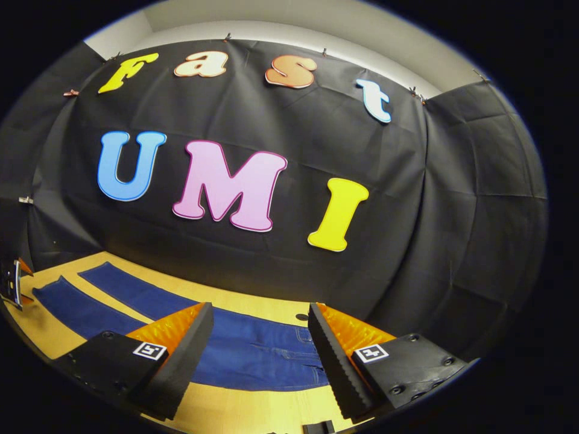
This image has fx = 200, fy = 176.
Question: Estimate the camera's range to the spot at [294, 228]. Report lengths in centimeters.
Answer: Maybe 67.1 centimeters.

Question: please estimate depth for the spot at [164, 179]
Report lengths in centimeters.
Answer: Roughly 53.4 centimeters.

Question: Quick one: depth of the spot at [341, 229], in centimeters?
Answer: Close to 71.2 centimeters.

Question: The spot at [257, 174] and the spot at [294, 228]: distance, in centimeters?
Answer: About 24.4 centimeters, straight-line.

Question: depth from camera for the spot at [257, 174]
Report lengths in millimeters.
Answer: Somewhere near 601 millimeters.

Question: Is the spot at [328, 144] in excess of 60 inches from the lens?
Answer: No.

